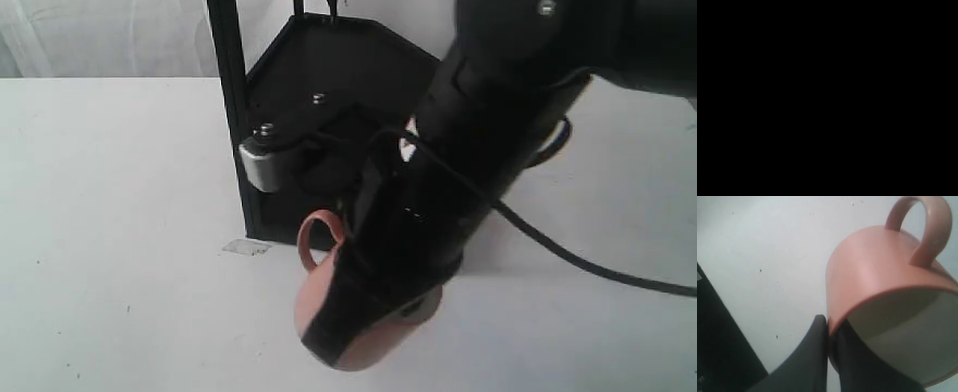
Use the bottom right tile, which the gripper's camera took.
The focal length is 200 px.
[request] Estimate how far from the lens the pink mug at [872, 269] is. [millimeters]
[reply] 100 mm, roughly.
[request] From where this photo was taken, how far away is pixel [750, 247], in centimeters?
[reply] 28.5 cm, roughly.
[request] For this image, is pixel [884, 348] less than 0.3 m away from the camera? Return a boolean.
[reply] True
